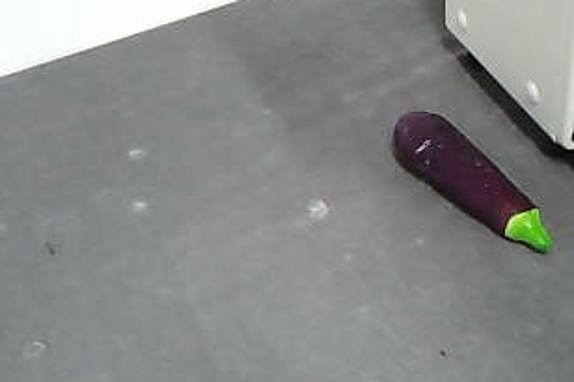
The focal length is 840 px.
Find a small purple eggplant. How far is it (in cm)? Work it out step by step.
Position in the image: (433, 150)
Endpoints: (459, 204), (489, 162)
Size in pixels = sqrt((489 - 459)^2 + (204 - 162)^2) = 52 px
Physical size ≈ 3.8 cm
Depth = focal length * physical size / size in pixels = 840 * 3.8 / 52 = 61.4 cm
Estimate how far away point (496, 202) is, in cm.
60.7
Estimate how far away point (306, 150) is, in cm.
71.5
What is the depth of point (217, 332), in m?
0.588
